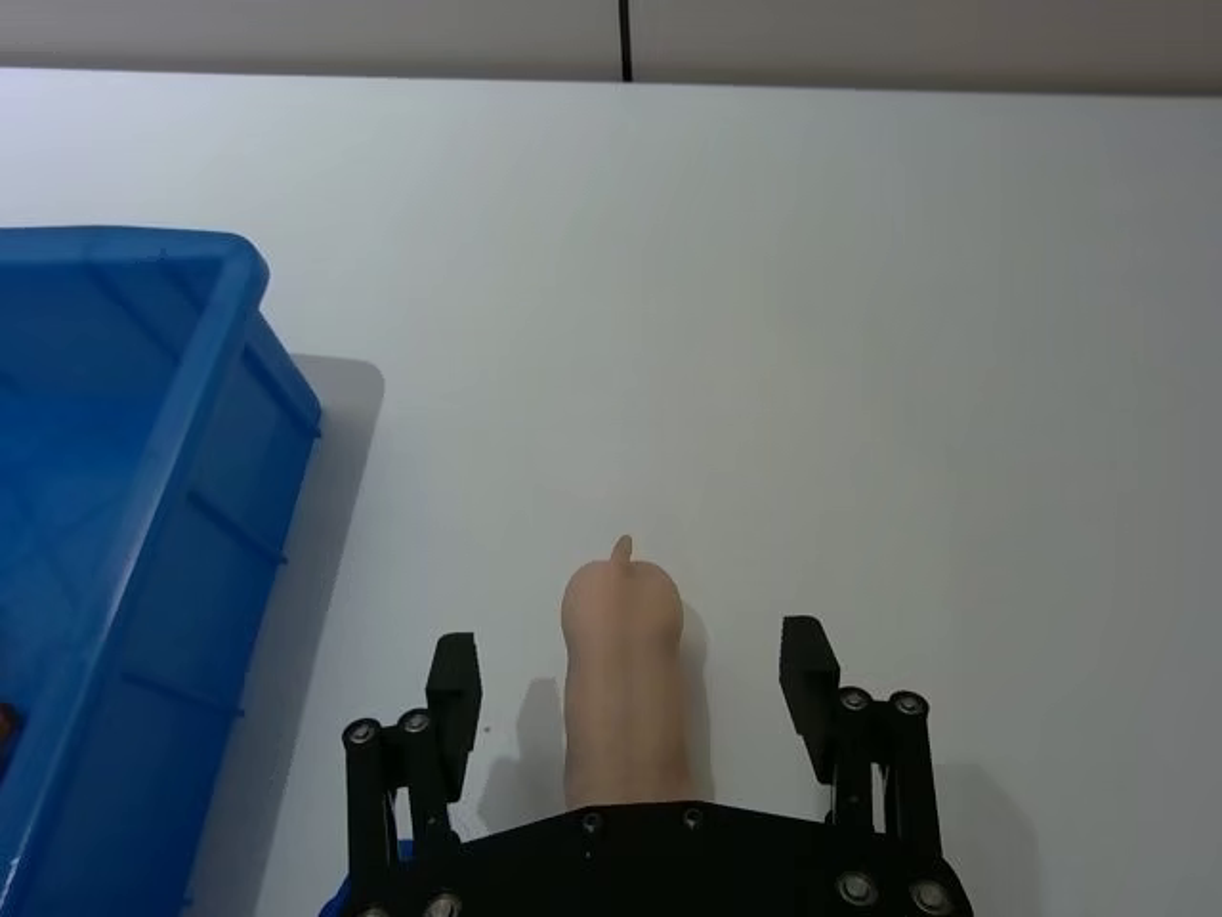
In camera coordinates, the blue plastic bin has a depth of 0.181 metres.
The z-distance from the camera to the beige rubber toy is 0.175 metres.
